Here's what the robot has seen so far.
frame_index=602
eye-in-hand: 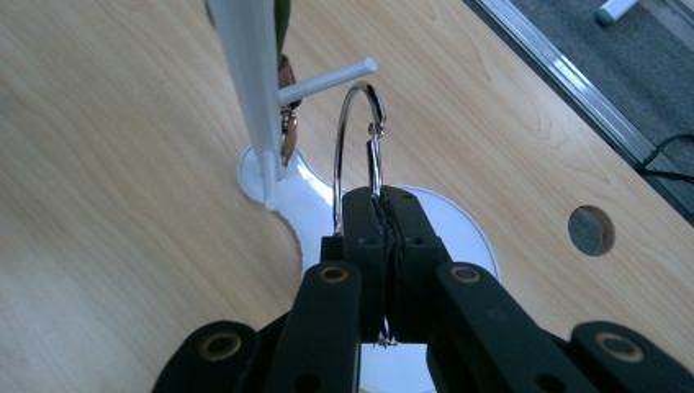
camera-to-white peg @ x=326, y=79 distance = 16.6 cm
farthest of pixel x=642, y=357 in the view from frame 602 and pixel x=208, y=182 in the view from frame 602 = Pixel x=208, y=182 in the view from frame 602
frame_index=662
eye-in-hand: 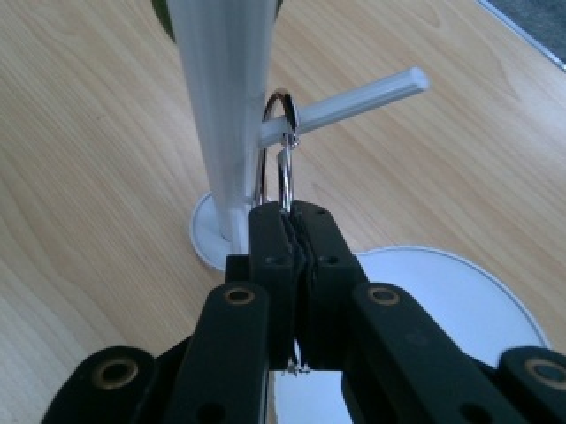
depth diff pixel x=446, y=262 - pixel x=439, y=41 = -5.8 cm
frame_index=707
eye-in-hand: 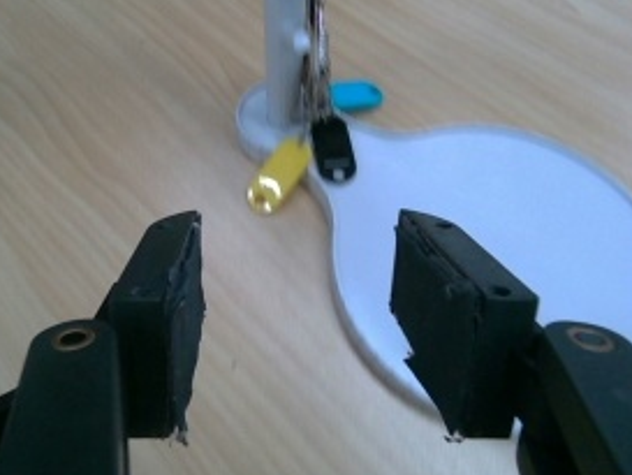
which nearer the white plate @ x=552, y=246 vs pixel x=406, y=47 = The white plate @ x=552, y=246
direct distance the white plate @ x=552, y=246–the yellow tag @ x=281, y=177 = 14.5 cm
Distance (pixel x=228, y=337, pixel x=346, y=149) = 12.2 cm
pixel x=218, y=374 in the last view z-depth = 24.2 cm
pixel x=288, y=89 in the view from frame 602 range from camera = 17.3 cm
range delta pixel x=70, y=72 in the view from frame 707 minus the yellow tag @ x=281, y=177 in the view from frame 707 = 4.8 cm
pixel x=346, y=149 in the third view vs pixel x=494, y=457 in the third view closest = Pixel x=494, y=457 in the third view
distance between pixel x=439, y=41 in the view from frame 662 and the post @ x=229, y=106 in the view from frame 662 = 27.6 cm
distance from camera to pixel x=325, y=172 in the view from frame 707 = 28.2 cm
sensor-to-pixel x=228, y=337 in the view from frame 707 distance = 25.1 cm
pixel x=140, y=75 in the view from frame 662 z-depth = 28.0 cm
